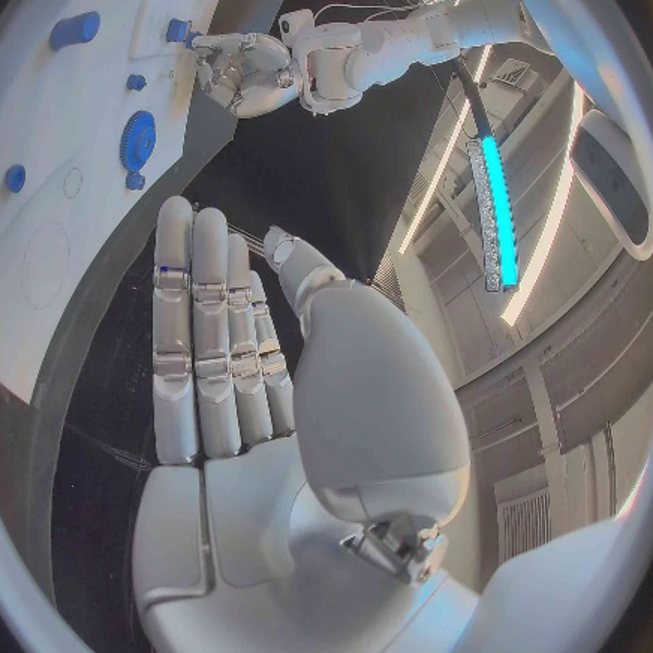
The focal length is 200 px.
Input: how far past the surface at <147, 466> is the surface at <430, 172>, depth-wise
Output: The surface at <430, 172> is farther from the camera than the surface at <147, 466> by 2291 mm.
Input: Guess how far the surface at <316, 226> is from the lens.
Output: In this image, the depth of the surface at <316, 226> is roughly 1159 mm.
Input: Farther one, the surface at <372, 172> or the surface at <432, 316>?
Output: Comparing how far the surface at <372, 172> and the surface at <432, 316> are from the camera, the farther is the surface at <432, 316>.
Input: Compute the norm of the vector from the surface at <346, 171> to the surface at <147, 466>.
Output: The straight-line distance between the surface at <346, 171> and the surface at <147, 466> is 1454 mm.
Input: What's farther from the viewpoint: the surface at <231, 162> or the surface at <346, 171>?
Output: In terms of distance to the camera, between the surface at <231, 162> and the surface at <346, 171> the larger belongs to the surface at <346, 171>.
